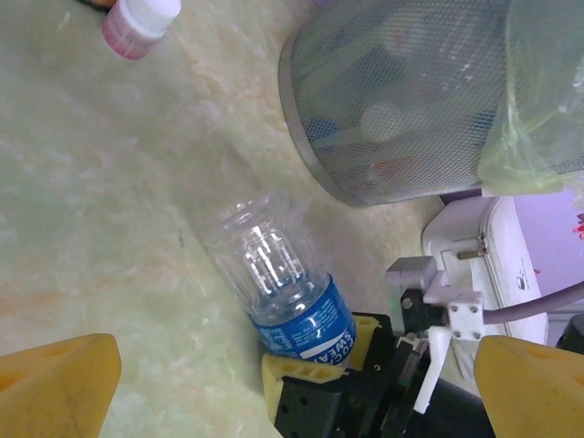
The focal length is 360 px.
[request] Report the depth value at the bin at 401,100.
a: 20 inches b: 11 inches
[reply] b
[request] How much distance separates the camera from pixel 358,348?
a: 7 inches b: 16 inches c: 25 inches d: 10 inches
[reply] d
[request] Report the depth value at pixel 552,290.
a: 31 inches b: 19 inches
[reply] a
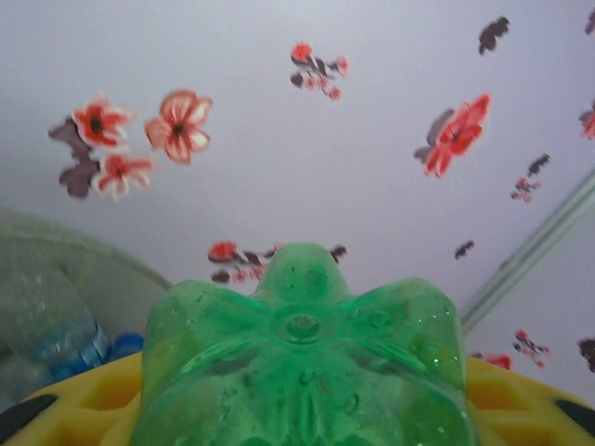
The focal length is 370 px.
[request] Report the depth value at pixel 6,109.
a: 11 inches b: 21 inches
[reply] a
[request] How much distance separates the camera from pixel 66,220?
a: 26 inches b: 102 inches c: 52 inches d: 13 inches
[reply] d
[request] Report the depth value at pixel 483,45.
a: 16 inches b: 4 inches c: 2 inches d: 8 inches
[reply] a
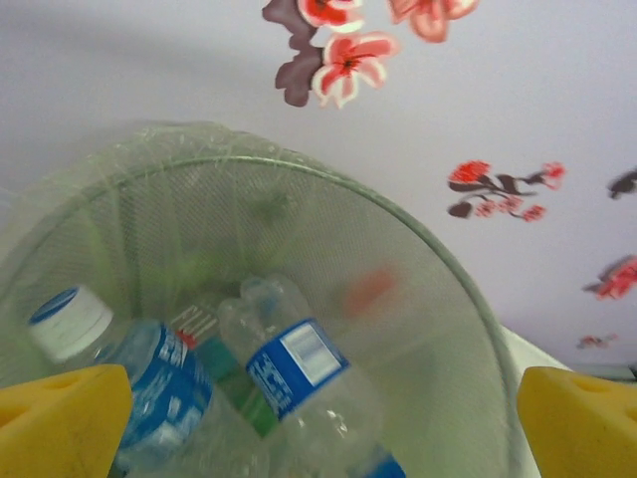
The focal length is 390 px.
[request] Report the depth value at pixel 430,457.
a: 19 inches b: 9 inches
[reply] b
[request] How much distance separates the camera from the bin at 299,169?
a: 6 inches b: 3 inches c: 11 inches
[reply] c
[request] Report the depth value at pixel 71,211.
a: 28 inches b: 12 inches c: 8 inches d: 18 inches
[reply] c
